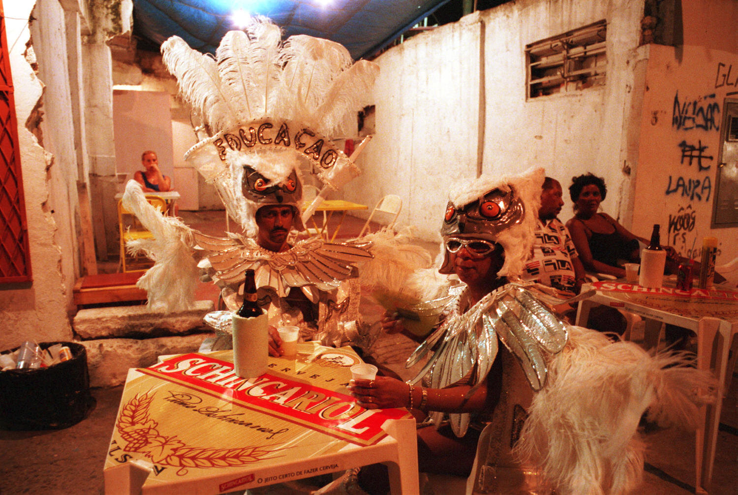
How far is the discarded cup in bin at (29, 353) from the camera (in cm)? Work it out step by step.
Edge pixels: (29, 340), (29, 368)
Actual size ≈ 17.6 cm
Size in pixels = 368 − 340 = 28 px
Focal length ≈ 500 px
Depth = focal length × actual size / size in pixels = 500 × 17.6 / 28 = 314.3 cm
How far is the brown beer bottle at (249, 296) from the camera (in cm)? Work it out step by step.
Edge pixels: (253, 269), (243, 317)
Actual size ≈ 17.5 cm
Size in pixels = √((253 − 243)² + (317 − 269)²) = 49 px
Depth = focal length × actual size / size in pixels = 500 × 17.5 / 49 = 178.6 cm
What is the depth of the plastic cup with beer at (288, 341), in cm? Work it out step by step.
Edge pixels: (288, 325), (288, 357)
Actual size ≈ 13.6 cm
Size in pixels = 357 − 325 = 32 px
Depth = focal length × actual size / size in pixels = 500 × 13.6 / 32 = 212.5 cm
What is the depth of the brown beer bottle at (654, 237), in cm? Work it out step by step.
Edge pixels: (658, 224), (650, 249)
Actual size ≈ 17.2 cm
Size in pixels = √((658 − 650)² + (249 − 224)²) = 26 px
Depth = focal length × actual size / size in pixels = 500 × 17.2 / 26 = 330.8 cm
